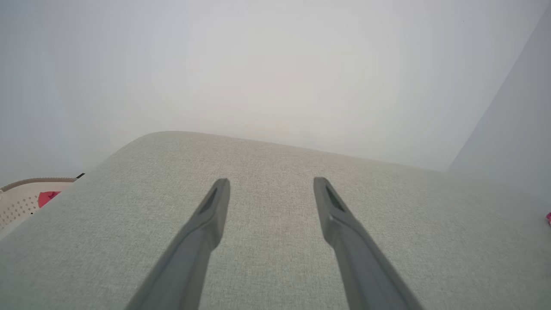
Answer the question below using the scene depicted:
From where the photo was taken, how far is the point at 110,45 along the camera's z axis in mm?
587

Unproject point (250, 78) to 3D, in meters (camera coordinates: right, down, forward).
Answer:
(-0.076, -0.257, 0.628)

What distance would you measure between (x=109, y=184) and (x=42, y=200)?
1.489 ft

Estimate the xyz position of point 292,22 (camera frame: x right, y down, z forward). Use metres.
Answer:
(0.044, -0.378, 0.553)

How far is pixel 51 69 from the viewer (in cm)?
61.7

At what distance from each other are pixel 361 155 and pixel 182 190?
62.9 centimetres

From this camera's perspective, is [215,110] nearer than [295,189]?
No

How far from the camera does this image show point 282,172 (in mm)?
388

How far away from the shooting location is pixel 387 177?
0.432 meters

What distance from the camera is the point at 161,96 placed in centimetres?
66.0

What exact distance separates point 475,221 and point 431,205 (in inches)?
2.86

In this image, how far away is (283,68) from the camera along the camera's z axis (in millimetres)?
613

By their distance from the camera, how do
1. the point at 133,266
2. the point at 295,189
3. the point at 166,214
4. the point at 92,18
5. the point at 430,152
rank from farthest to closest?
the point at 430,152 → the point at 92,18 → the point at 295,189 → the point at 166,214 → the point at 133,266

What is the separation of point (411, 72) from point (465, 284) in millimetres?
584

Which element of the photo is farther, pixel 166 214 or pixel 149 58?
pixel 149 58

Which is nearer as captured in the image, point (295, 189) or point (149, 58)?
point (295, 189)

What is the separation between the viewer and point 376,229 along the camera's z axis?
11.57 inches

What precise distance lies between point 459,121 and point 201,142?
81.3 centimetres

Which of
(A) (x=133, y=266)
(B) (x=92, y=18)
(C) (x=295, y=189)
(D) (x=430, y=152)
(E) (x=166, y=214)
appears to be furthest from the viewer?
(D) (x=430, y=152)

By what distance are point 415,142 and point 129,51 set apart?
95.8 centimetres

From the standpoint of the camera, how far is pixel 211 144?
460 millimetres

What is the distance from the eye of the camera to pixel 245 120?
694mm

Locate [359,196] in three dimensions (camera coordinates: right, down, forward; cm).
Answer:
(14.1, 5.5, 35.4)
